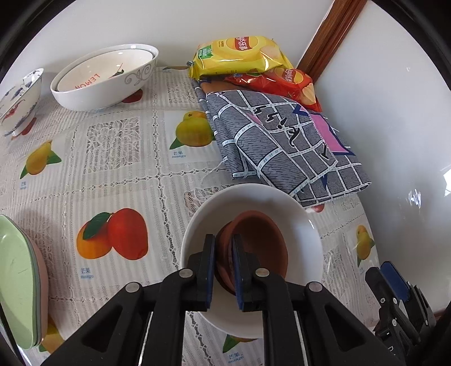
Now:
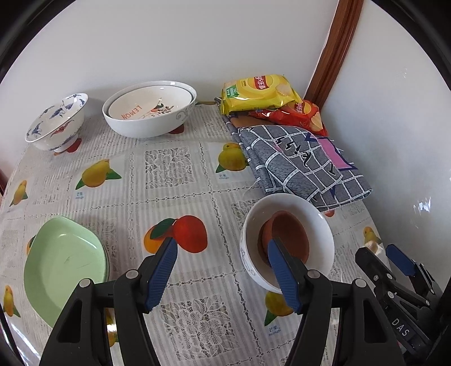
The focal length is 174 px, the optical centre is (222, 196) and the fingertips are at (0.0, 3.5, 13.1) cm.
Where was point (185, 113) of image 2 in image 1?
[138, 76]
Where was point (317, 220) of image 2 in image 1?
[302, 224]
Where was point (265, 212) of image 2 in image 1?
[226, 211]
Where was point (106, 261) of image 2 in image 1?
[33, 266]
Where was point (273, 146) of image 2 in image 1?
[249, 115]
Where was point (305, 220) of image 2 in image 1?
[286, 224]
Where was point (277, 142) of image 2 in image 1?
[255, 112]
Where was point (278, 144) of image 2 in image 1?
[257, 114]
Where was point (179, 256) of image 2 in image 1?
[114, 264]
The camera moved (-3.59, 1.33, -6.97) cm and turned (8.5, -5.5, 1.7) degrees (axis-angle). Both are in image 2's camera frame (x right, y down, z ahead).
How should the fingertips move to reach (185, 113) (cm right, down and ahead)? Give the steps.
In image 1: (138, 76)
Lens distortion: too large to triangulate
Depth ≈ 27.6 cm
Right of the camera ≈ -6.6 cm
Down from the camera ≈ -14.6 cm
From the fingertips = (right, down, depth) - fingertips = (-6.6, -14.6, 27.6) - (0.0, 3.5, 13.1) = (-6.6, -18.1, 14.5) cm
Would the fingertips close on that exact spot? no
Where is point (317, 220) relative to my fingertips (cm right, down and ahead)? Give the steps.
In image 1: (302, 224)
Lens distortion: significant, but it mostly cancels in the depth
With the camera's turn undone = (302, 224) rotated by (-8.5, 5.5, -1.7) degrees = (328, 251)
Disparity in y = 251 - 220 = 31 px
Pixels from centre = 251 - 196 = 55 px
Depth = (focal length × move down - pixels from centre × move ahead) / disparity = (174 × 1.33 - 55 × (-6.97)) / 31 = (231.42 - (-383.35)) / 31 = 614.77 / 31 = 19.8 cm
Right of the camera ≈ 12.1 cm
Down from the camera ≈ 3.2 cm
From the fingertips = (right, down, depth) - fingertips = (12.1, 3.2, 19.8) - (0.0, 3.5, 13.1) = (12.1, -0.3, 6.7) cm
Would the fingertips close on that exact spot? no
